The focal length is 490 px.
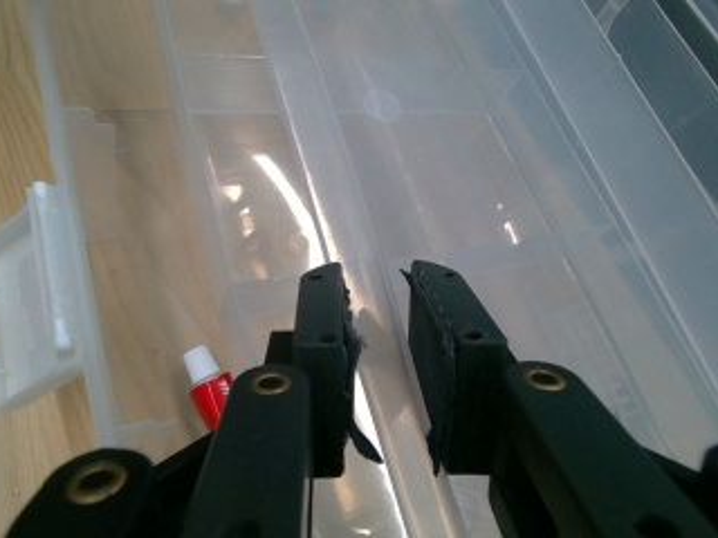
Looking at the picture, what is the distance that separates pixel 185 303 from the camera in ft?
0.864

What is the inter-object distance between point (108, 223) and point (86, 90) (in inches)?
3.92

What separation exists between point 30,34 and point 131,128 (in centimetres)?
9.4

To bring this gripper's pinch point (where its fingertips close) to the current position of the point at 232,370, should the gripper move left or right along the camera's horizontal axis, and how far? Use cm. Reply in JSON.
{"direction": "left", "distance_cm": 7.1}

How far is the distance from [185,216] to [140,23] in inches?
6.51

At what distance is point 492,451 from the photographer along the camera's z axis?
8.0 cm

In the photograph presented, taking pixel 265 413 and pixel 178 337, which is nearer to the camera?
pixel 265 413

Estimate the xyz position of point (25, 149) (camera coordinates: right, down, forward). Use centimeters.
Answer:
(-19.0, -6.9, 26.7)

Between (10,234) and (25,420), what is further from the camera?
(25,420)

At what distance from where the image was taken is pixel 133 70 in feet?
1.058

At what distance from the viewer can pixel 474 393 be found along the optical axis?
0.079m

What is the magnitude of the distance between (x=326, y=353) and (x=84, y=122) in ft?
0.547

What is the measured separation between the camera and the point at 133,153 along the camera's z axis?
0.962 ft

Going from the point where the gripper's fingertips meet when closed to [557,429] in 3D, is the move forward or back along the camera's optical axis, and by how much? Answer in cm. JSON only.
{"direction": "back", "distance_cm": 5.1}

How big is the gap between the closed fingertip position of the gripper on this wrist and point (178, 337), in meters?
0.175

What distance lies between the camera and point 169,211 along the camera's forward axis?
285mm

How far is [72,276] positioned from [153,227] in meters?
0.130

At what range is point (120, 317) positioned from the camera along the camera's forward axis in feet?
0.810

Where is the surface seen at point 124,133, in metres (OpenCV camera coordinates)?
(-0.146, -0.085, 0.296)

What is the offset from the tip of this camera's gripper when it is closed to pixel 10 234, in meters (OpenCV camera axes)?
(-0.138, -0.020, 0.067)

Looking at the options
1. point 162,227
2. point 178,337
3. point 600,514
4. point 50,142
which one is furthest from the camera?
point 162,227

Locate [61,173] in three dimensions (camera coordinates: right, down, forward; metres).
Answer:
(-0.105, -0.034, 0.167)

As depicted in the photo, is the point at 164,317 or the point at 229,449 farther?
the point at 164,317

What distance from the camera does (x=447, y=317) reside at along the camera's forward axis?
0.085 m

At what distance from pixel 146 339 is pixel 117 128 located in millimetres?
140

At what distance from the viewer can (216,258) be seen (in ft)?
0.913

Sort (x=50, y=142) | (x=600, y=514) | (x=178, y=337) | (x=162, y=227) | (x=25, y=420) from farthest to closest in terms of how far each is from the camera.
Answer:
(x=162, y=227) → (x=178, y=337) → (x=25, y=420) → (x=50, y=142) → (x=600, y=514)
